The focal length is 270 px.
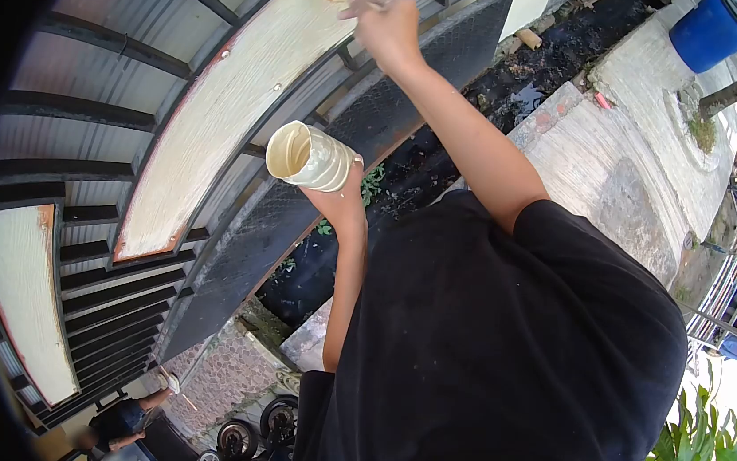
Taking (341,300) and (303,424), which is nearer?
(303,424)

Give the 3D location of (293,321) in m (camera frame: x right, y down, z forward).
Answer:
(-0.609, 0.710, 2.035)

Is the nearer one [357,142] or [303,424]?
[303,424]

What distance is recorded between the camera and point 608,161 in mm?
1063

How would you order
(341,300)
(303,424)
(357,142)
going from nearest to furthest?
(303,424) → (341,300) → (357,142)

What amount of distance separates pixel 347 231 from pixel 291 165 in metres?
0.137

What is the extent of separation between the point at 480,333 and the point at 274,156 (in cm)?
34.4

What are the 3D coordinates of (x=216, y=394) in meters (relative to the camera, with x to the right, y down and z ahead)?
(-1.475, 1.491, 1.920)

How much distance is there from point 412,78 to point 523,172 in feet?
0.568

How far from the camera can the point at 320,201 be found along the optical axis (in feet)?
1.407

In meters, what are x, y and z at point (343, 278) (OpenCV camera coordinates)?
(-0.040, 0.075, 0.421)

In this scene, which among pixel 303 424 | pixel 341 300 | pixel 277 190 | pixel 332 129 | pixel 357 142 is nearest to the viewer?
pixel 303 424

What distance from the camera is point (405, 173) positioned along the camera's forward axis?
66.76 inches

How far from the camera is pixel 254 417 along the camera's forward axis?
193.6 cm

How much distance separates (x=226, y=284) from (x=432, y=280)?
3.610ft

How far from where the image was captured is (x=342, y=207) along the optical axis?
41.6cm

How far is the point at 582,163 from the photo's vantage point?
112.8 centimetres

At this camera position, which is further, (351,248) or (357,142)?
(357,142)

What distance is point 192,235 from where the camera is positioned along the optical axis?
0.619 m

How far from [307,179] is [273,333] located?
5.489 ft

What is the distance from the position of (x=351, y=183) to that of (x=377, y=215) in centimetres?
139.7

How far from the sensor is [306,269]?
1.996 meters

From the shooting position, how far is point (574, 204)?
1169 mm
